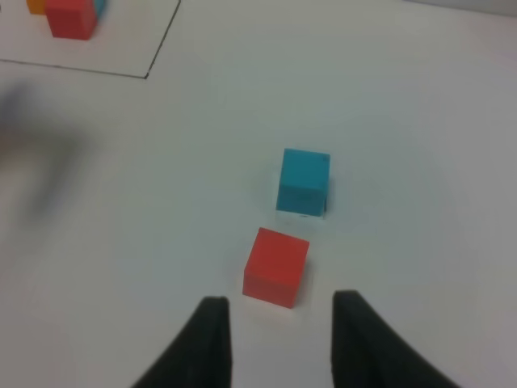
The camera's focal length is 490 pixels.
| the cyan cube at pixel (x=304, y=180) span across | 4.2 cm. |
| far object the red cube at pixel (x=276, y=265) vs the template at pixel (x=121, y=44) | The template. |
| the cyan cube at pixel (x=304, y=180) ↔ the template at pixel (x=121, y=44) distance | 29.2 cm. |
